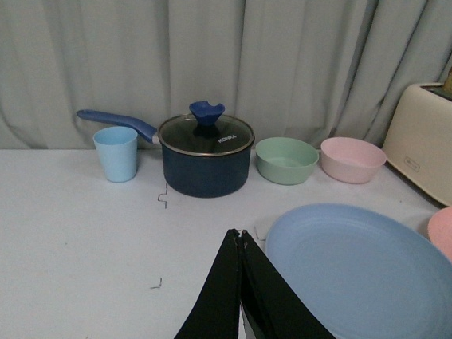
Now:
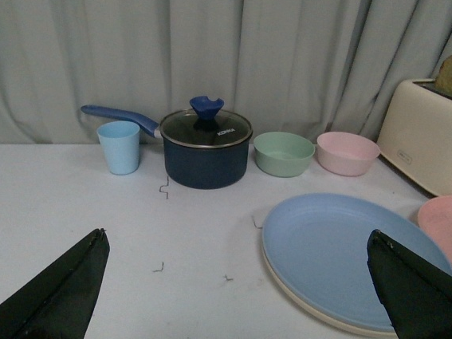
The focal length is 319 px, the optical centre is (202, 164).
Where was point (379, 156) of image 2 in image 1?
[386, 163]
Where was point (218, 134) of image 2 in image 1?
[218, 141]
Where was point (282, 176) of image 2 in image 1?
[285, 184]
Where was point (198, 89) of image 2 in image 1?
[198, 93]
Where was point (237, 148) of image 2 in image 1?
[239, 156]
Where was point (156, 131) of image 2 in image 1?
[154, 137]
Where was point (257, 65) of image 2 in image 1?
[260, 69]
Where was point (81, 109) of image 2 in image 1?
[77, 114]
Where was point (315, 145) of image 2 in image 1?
[318, 151]
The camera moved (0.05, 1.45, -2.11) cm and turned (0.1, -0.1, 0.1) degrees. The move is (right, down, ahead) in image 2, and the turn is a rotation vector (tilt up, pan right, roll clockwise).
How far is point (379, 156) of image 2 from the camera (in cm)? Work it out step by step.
Match in image 1: (386, 163)
Lens distortion: small
With the camera's turn undone = (386, 163) rotated by (-0.1, 0.1, -0.1) degrees = (387, 163)
Parallax in x = 387 - 379 = 8 px, too small to triangulate
Depth ~ 69.2 cm
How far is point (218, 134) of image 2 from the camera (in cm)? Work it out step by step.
Match in image 1: (218, 141)
Lens distortion: small
With the camera's turn undone = (218, 141) rotated by (-0.1, 0.1, -0.1) degrees = (219, 142)
Parallax in y = 142 - 134 = 8 px, too small to triangulate
Depth ~ 54.5 cm
